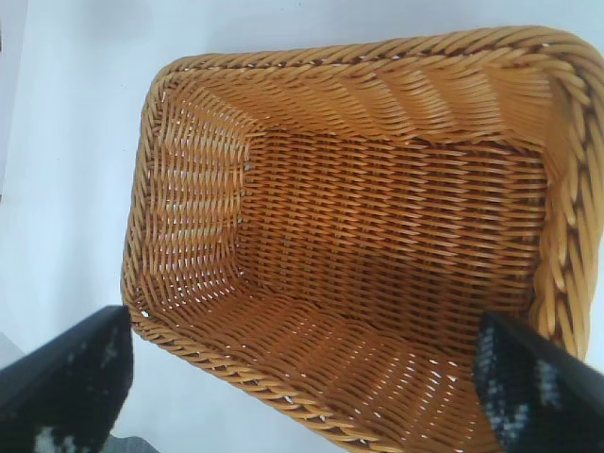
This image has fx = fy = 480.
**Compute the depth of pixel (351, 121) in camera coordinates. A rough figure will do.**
approx. 29 cm

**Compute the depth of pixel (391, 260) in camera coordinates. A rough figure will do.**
approx. 30 cm

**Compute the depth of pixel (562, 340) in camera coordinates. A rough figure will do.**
approx. 17 cm

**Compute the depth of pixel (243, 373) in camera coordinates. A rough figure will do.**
approx. 27 cm

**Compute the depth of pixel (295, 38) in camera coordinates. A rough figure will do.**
approx. 35 cm

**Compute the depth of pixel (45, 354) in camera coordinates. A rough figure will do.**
approx. 9 cm

